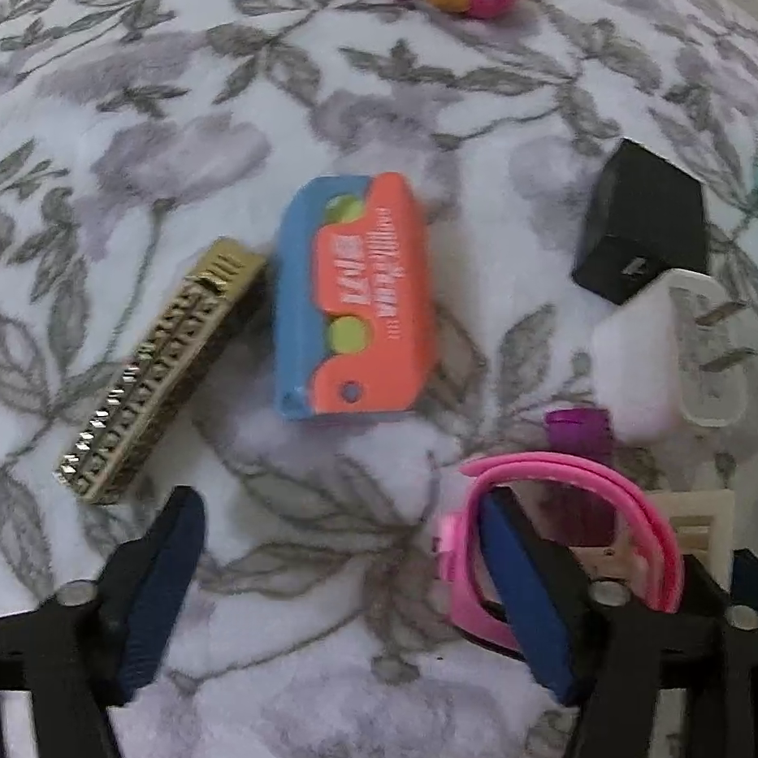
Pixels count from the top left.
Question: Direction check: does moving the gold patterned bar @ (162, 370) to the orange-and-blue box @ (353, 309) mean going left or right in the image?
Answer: right

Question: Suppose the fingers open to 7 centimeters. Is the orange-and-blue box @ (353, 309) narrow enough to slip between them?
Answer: yep

